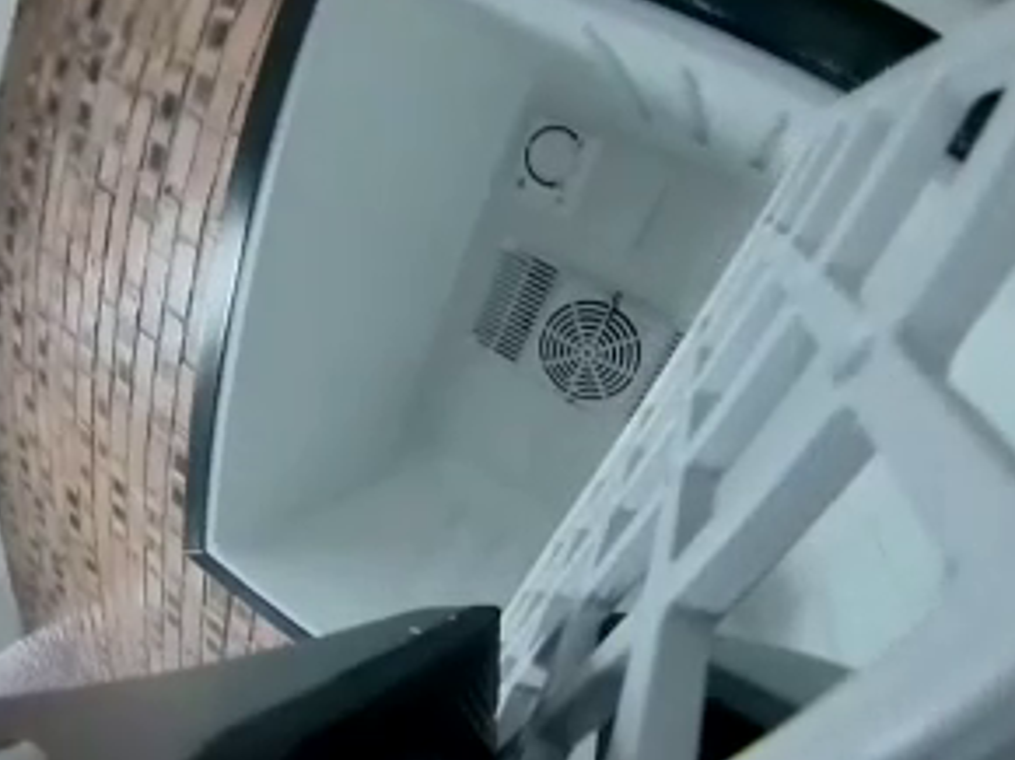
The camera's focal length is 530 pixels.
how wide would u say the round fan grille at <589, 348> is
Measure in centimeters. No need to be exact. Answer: 8 centimeters or so.
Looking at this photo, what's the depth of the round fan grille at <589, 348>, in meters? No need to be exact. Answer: Close to 0.42 meters.
